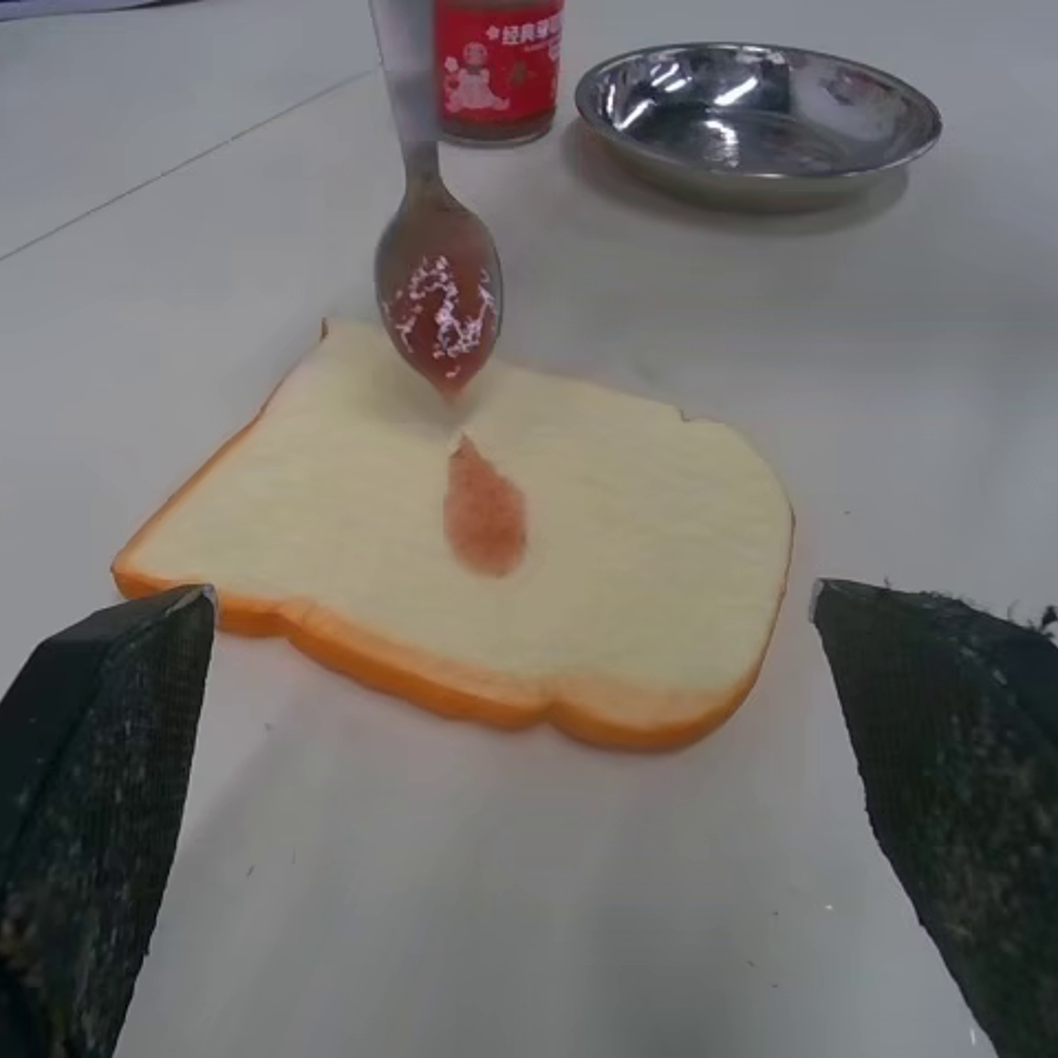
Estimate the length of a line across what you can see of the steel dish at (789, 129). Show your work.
Actual size ≈ 13.4 cm
Opposite edges: (576, 105), (931, 145)
Apparent size = sqrt((931 - 576)^2 + (145 - 105)^2) = 357 px
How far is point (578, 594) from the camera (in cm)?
18.4
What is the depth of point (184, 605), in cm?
9.1
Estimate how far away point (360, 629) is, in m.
0.18
